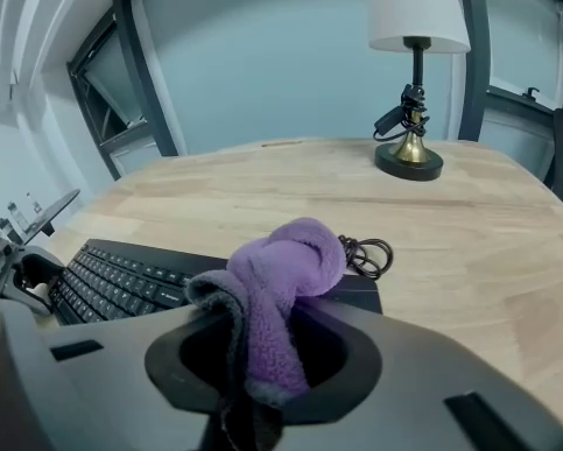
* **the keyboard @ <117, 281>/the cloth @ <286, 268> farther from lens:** keyboard
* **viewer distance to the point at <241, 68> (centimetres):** 61.4
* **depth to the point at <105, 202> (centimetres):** 39.4
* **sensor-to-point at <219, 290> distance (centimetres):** 7.8
